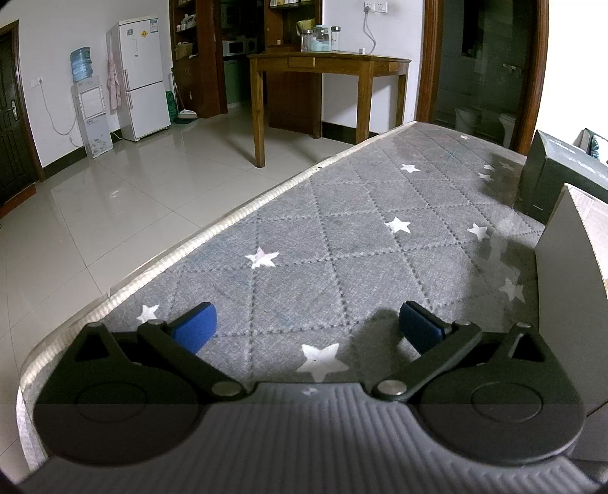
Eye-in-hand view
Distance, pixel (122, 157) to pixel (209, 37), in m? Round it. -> It comes to 1.63 m.
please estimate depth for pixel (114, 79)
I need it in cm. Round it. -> It's about 211 cm away.
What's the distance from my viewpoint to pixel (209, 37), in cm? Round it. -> Depth: 242 cm.
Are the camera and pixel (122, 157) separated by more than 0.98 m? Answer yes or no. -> Yes
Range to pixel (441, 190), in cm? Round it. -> Depth: 26 cm.
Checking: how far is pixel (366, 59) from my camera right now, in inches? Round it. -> It's about 42 in away.
